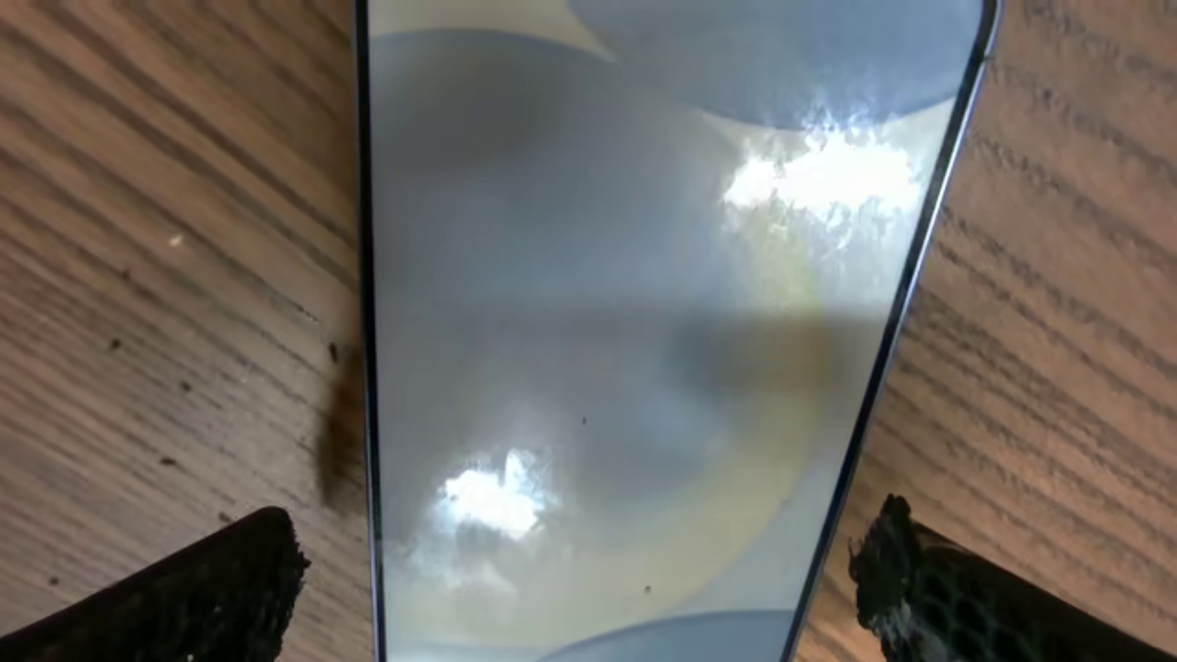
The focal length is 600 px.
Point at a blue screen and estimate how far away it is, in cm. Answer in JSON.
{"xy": [626, 331], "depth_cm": 9.3}
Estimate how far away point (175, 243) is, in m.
0.088
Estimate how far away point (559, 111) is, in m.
0.081
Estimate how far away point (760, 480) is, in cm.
10.3
